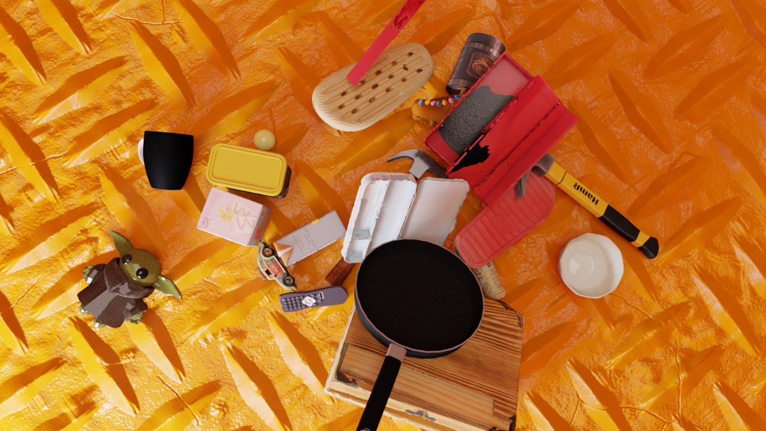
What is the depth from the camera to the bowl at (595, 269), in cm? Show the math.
Edge pixels: (591, 233), (591, 298)
Physical span across the view ≈ 12.1 cm
Span in pixels = 298 - 233 = 65 px
Focal length ≈ 550 px
Distance from the camera = focal length × physical span / span in pixels = 550 × 12.1 / 65 = 102.4 cm
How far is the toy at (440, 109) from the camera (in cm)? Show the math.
Edge pixels: (413, 103), (465, 92)
Physical span across the view ≈ 9.8 cm
Span in pixels = √((465 - 413)² + (103 - 92)²) = 53 px
Distance from the camera = focal length × physical span / span in pixels = 550 × 9.8 / 53 = 101.7 cm
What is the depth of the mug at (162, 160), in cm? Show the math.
Edge pixels: (166, 132), (166, 190)
Physical span across the view ≈ 10.5 cm
Span in pixels = 190 - 132 = 58 px
Distance from the camera = focal length × physical span / span in pixels = 550 × 10.5 / 58 = 99.6 cm
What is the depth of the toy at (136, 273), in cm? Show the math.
Edge pixels: (78, 294), (181, 298)
Physical span across the view ≈ 18.3 cm
Span in pixels = √((181 - 78)² + (298 - 294)²) = 103 px
Distance from the camera = focal length × physical span / span in pixels = 550 × 18.3 / 103 = 97.7 cm
